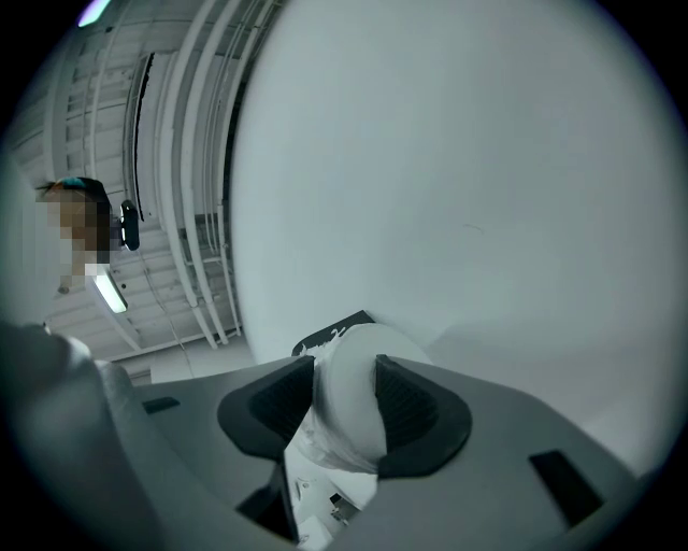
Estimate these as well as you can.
Operator: Could you check which is nearer to the camera, pixel <371, 177> or the new roll at <360, 393>?
Robot: the new roll at <360, 393>
Operator: How far does pixel <260, 182> lie from the point of view of this shot? I need it in cm. Round it. Say it as you would aloud.
Robot: thirty-nine centimetres
Operator: In the actual world, the new roll at <360, 393> is how far from pixel <309, 164>? I need it in cm. Round it. Say it as you would aloud.
Robot: twenty-eight centimetres
Operator: Of pixel <241, 318> and pixel <309, 164>, which sits deeper in the scene?
Robot: pixel <241, 318>
